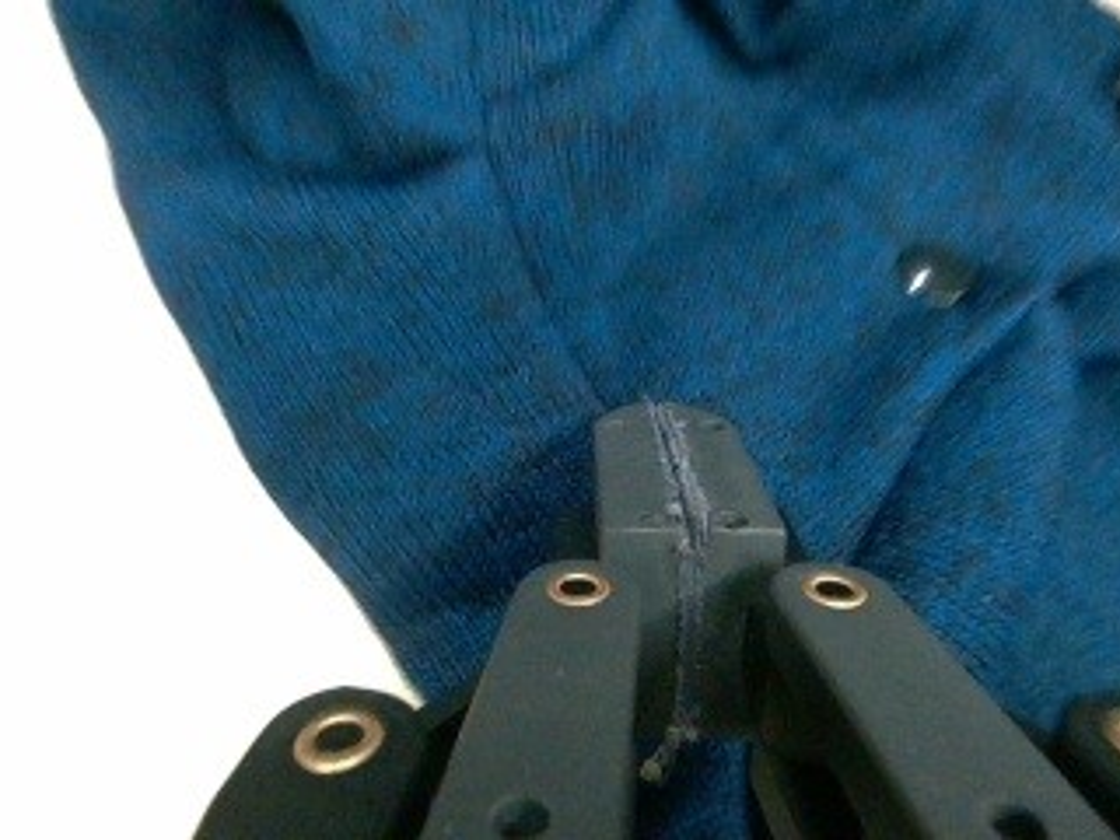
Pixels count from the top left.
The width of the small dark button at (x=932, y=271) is 0.012 m.
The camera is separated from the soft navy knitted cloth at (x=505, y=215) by 0.121 m.
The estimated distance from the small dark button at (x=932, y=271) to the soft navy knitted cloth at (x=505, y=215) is 0.074 m.
